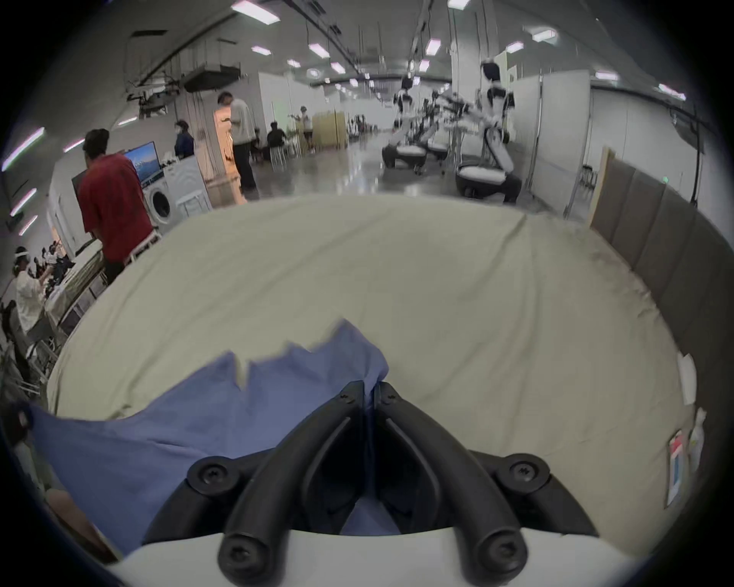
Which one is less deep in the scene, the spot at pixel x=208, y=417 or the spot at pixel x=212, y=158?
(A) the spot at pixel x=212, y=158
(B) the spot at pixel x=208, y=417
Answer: (B)
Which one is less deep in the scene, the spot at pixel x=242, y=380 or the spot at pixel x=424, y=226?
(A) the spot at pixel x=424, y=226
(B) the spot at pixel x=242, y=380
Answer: (B)
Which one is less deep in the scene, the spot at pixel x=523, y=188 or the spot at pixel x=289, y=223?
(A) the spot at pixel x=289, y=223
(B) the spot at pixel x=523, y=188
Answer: (A)
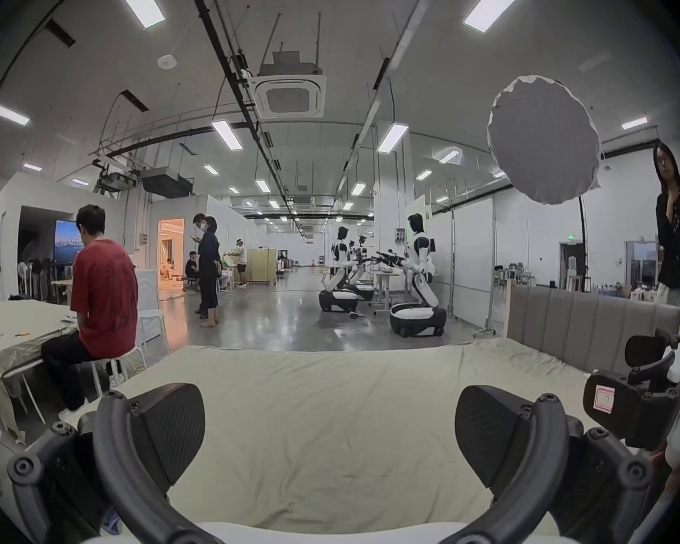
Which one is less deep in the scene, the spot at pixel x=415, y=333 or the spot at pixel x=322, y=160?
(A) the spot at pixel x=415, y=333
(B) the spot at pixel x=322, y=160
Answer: (A)
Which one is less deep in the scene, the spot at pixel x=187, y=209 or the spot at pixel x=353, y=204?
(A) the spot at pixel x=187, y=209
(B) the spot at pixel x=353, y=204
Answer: (A)
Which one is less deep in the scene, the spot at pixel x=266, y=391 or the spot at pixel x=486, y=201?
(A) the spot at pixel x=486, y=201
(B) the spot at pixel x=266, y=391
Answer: (B)
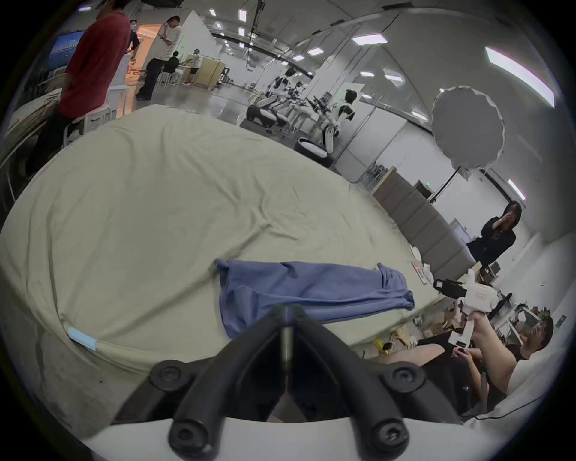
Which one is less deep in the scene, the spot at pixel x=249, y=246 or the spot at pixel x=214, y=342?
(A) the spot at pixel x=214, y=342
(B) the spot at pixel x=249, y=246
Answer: (A)
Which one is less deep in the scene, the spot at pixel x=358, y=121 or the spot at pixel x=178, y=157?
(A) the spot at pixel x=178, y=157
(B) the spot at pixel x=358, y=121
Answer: (A)
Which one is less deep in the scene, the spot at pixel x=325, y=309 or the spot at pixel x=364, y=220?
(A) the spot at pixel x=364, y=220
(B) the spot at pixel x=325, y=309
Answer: (B)
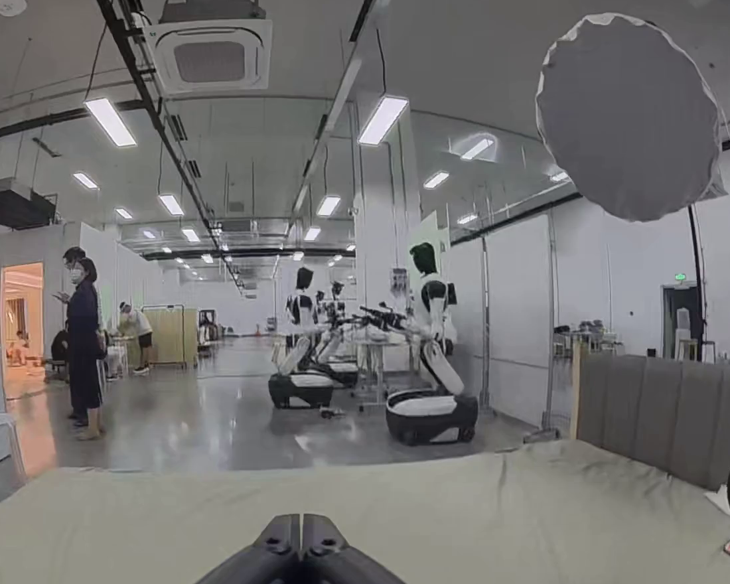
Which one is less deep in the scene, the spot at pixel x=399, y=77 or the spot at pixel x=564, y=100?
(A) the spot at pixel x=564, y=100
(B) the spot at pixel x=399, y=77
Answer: (A)
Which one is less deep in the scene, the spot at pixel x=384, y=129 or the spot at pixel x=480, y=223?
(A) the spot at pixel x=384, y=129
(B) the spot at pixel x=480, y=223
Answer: (A)
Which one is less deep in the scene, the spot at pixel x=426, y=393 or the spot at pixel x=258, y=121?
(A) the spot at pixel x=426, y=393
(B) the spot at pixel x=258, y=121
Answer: (A)
